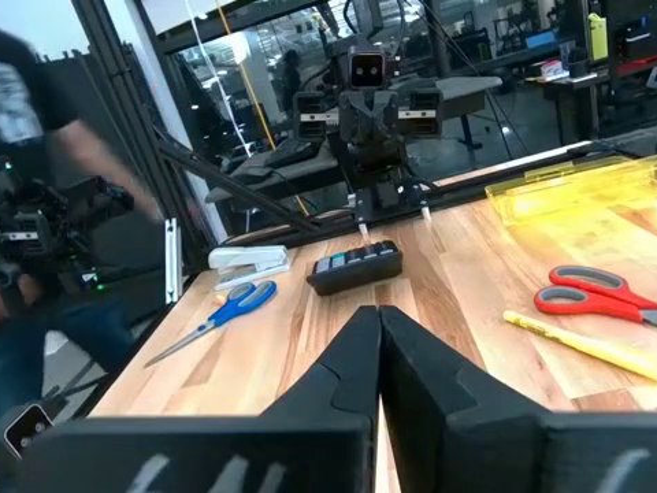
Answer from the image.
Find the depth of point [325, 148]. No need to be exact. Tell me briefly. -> Point [325, 148] is at a depth of 121 centimeters.
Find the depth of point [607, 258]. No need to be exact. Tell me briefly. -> Point [607, 258] is at a depth of 45 centimeters.
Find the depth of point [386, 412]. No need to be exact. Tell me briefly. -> Point [386, 412] is at a depth of 9 centimeters.
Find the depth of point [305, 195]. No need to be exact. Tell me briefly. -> Point [305, 195] is at a depth of 113 centimeters.
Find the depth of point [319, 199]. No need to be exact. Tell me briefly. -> Point [319, 199] is at a depth of 114 centimeters.
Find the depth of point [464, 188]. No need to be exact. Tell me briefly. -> Point [464, 188] is at a depth of 77 centimeters.
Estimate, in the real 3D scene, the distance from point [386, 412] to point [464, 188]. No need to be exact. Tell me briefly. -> Straight-line distance, point [386, 412] to point [464, 188]: 72 centimeters.
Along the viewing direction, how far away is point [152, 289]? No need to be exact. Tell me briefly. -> Point [152, 289] appears at a camera distance of 81 centimeters.
